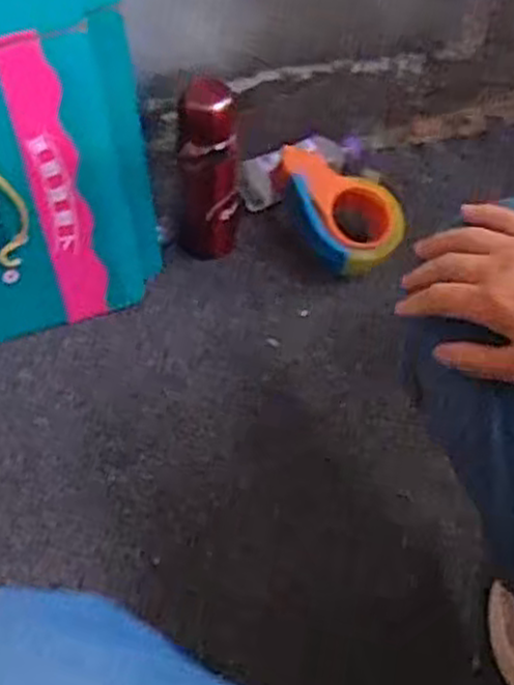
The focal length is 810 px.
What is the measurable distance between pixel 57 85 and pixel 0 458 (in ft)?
1.276

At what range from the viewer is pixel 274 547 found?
31.37 inches

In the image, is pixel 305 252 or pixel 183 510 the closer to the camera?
pixel 183 510

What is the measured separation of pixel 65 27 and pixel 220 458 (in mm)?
457

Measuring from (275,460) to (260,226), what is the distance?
33.8 cm

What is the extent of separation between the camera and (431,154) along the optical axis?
3.723ft

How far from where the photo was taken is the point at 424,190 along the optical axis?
1146 mm

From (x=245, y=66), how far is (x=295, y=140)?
12.0 centimetres

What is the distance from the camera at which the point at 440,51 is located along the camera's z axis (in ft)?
3.513

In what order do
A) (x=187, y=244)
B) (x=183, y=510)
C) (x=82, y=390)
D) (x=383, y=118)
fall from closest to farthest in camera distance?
(x=183, y=510)
(x=82, y=390)
(x=187, y=244)
(x=383, y=118)

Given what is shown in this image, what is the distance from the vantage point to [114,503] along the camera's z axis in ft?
2.676

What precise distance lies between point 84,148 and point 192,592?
0.456 metres

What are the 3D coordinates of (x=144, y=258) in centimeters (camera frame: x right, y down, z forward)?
(-13.4, -10.0, 95.2)

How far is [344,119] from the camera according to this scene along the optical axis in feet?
3.535

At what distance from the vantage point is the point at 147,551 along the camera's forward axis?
0.788 metres

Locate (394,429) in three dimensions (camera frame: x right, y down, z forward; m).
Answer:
(0.142, 0.089, 0.865)

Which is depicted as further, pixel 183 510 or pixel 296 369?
pixel 296 369

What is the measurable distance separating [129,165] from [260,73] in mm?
236

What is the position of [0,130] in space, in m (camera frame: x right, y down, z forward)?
(-0.255, -0.211, 0.777)

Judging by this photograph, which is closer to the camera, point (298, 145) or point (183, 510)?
point (183, 510)

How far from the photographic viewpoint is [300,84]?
3.289 ft

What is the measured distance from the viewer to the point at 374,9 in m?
0.945

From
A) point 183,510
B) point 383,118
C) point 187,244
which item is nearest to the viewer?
point 183,510
